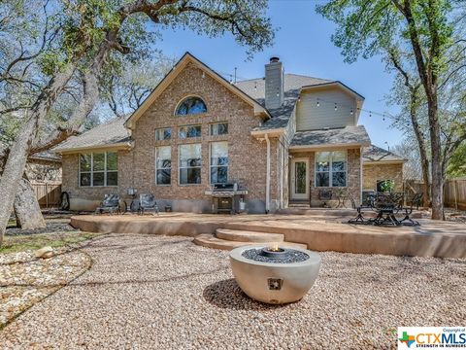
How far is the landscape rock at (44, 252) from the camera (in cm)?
593.4
